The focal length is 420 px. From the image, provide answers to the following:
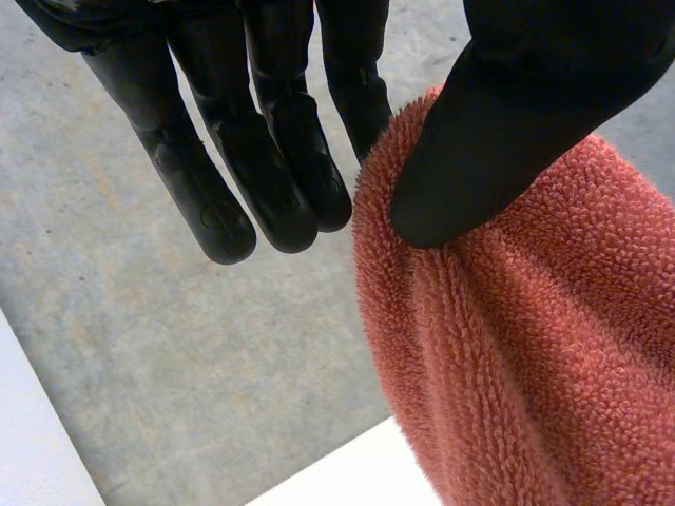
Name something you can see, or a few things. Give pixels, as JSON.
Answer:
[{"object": "towel", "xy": [517, 358]}]

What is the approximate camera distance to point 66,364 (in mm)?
673

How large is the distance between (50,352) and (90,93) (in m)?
0.437

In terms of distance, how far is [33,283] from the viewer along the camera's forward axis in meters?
0.669

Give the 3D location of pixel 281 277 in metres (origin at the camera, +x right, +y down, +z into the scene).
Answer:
(-0.103, 0.038, 0.743)

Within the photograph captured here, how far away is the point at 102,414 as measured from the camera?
679mm

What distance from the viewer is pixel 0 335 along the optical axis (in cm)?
63.2

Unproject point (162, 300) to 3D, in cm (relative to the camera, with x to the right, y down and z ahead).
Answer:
(-30.0, 7.6, 70.4)

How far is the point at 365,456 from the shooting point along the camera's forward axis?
67.5 cm

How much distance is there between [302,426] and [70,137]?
0.635 metres

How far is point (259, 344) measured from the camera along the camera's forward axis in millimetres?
731

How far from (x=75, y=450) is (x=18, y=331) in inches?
8.38

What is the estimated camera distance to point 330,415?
2.450ft

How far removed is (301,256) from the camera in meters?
0.752

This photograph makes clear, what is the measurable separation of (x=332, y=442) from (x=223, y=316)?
0.984 ft
